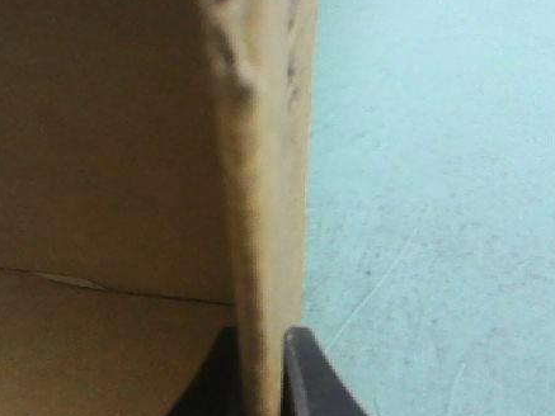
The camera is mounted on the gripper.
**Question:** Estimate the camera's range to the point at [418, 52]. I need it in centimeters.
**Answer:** 33.9 cm or so.

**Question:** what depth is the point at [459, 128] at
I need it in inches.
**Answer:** Somewhere near 12.1 in.

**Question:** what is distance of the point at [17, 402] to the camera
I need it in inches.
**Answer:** It's roughly 8.1 in from the lens.

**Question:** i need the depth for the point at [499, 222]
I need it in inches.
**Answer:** Around 10.8 in.

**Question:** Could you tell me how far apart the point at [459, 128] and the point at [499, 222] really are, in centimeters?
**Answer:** Roughly 5.6 cm.

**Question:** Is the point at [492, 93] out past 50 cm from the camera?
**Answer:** No.

